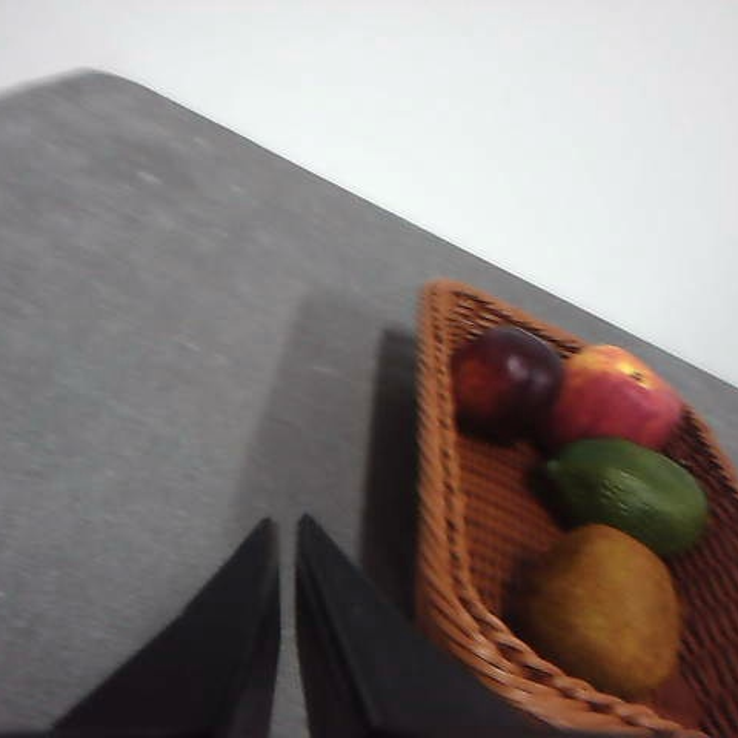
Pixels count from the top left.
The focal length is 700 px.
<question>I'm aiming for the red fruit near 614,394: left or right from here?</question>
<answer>right</answer>
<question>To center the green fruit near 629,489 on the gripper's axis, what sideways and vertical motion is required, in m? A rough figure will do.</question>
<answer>0.16 m to the right, 0.10 m down</answer>
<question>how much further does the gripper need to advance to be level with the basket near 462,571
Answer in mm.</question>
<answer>about 83 mm</answer>
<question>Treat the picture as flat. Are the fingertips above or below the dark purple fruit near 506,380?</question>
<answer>below</answer>
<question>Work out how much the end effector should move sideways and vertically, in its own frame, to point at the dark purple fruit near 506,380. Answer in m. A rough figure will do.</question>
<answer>0.11 m to the right, 0.06 m down</answer>
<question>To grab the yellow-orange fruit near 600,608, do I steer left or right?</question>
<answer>right</answer>
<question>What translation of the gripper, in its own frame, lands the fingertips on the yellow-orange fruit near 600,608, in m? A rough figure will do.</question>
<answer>0.11 m to the right, 0.10 m down, 0.11 m forward</answer>
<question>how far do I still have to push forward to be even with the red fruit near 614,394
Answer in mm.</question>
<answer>about 248 mm</answer>
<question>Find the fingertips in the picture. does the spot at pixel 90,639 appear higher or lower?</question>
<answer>lower</answer>
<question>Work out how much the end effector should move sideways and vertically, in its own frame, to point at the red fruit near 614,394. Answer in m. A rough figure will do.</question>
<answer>0.18 m to the right, 0.08 m down</answer>
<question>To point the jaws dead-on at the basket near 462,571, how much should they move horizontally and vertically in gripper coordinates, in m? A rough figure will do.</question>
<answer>0.05 m to the right, 0.07 m down</answer>
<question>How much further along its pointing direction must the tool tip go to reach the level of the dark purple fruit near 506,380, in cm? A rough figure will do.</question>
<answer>about 24 cm</answer>
